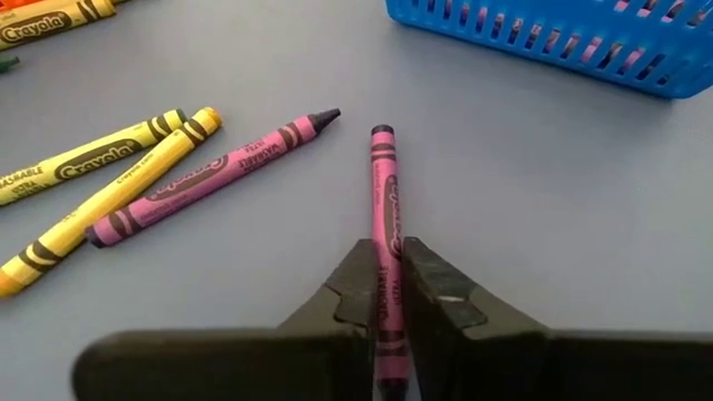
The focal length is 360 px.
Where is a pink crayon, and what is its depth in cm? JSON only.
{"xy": [119, 224], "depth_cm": 11.2}
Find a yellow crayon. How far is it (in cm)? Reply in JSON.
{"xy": [36, 261], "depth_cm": 10.7}
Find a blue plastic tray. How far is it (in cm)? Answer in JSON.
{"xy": [635, 42], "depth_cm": 12.8}
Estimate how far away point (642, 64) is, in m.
0.13
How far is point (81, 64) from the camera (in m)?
0.16
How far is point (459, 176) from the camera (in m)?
0.12
